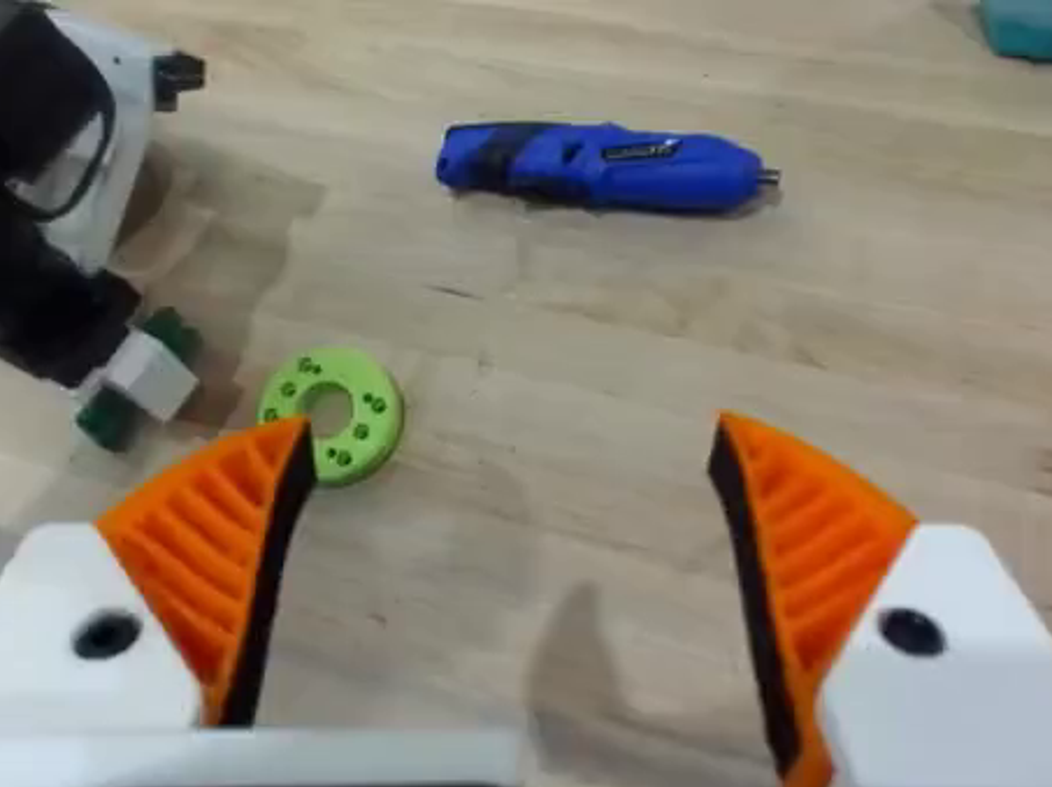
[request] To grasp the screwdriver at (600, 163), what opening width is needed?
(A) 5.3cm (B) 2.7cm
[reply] A
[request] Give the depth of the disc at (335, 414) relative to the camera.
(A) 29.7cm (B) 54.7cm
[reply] B
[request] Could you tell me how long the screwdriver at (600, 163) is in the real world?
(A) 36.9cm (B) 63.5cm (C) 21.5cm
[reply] C
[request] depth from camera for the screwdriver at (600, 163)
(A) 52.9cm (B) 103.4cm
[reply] A
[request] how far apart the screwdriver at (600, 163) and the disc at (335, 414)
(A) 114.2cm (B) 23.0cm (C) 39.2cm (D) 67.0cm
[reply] B
